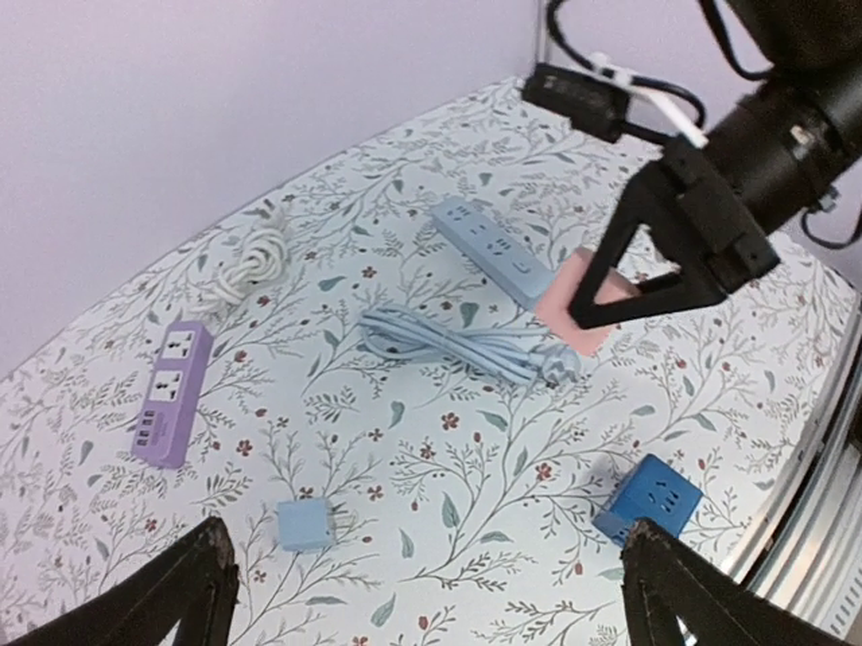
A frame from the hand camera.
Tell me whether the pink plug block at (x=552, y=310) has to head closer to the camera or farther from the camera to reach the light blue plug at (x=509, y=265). farther
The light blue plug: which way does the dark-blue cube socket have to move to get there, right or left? left
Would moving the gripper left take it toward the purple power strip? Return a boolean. true
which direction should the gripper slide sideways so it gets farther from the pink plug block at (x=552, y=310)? left
